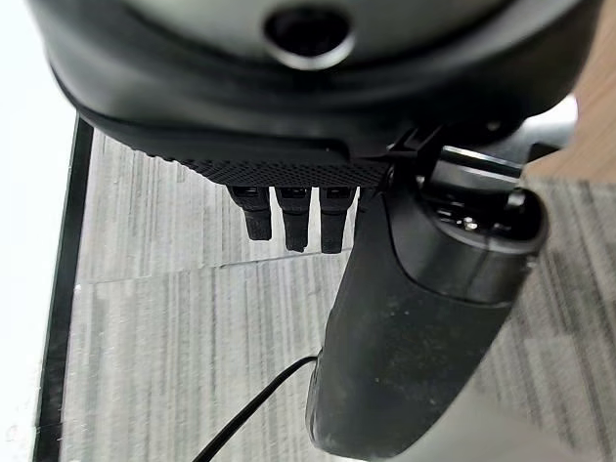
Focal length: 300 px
Question: Hey, which is nearer the camera, the spot at pixel 361,442 or the spot at pixel 538,308?
Answer: the spot at pixel 361,442

Question: Guess how far the spot at pixel 68,218 is from the lens.
Answer: 70.2 cm

Question: In this picture, how far from the camera is the spot at pixel 41,50?
Answer: 73.1 cm

Question: The spot at pixel 334,151 and the spot at pixel 84,396: which one is nearer to the camera?
Answer: the spot at pixel 334,151

Question: Straight-line distance, the spot at pixel 538,308 to the spot at pixel 41,50?
Answer: 118.1 cm

Question: Depth estimate for the spot at pixel 112,364, please.
Answer: 59.5 cm

Question: How far apart are the spot at pixel 112,364 and the spot at pixel 68,218 in real space, point to point?
Answer: 34.8 cm

